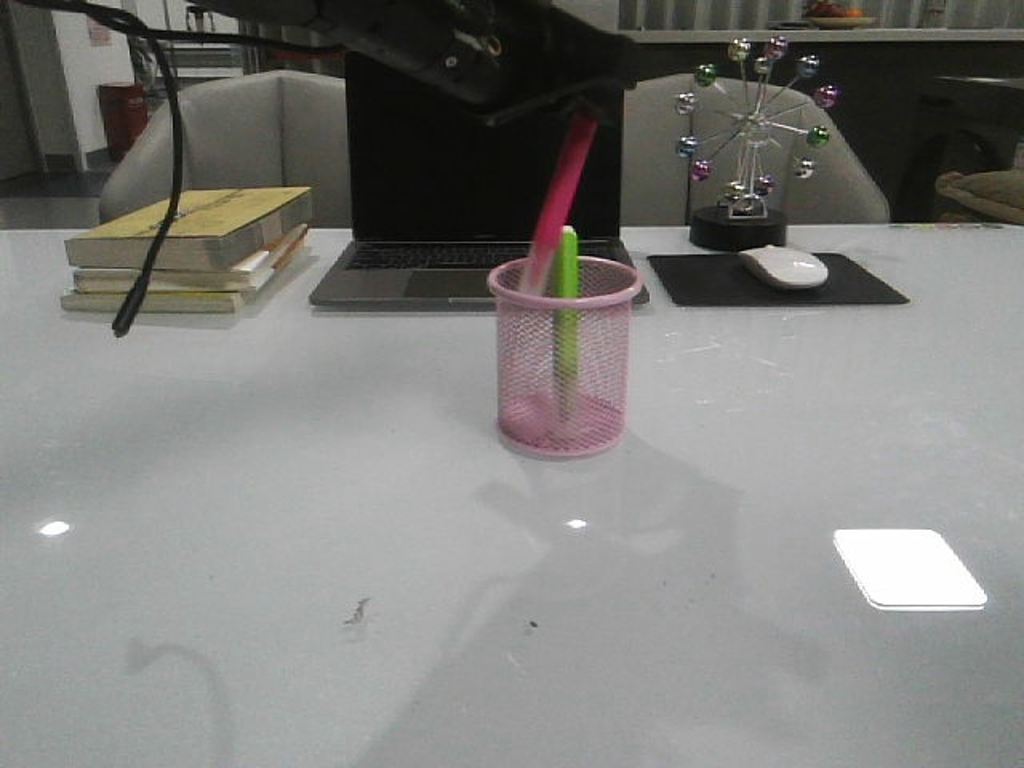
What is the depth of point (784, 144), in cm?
109.4
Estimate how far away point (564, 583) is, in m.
0.365
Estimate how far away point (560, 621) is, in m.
0.341
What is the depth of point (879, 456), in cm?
46.5
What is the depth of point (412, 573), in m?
0.371
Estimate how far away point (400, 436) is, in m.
0.497
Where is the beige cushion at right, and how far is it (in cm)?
(1000, 192), 156.2 cm
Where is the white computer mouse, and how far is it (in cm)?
(791, 268), 73.1 cm
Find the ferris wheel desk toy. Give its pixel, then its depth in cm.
(725, 141), 112.0 cm
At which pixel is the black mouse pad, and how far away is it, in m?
(759, 276), 0.741 m
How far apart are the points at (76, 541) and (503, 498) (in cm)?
21.7
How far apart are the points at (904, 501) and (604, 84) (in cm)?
58.7
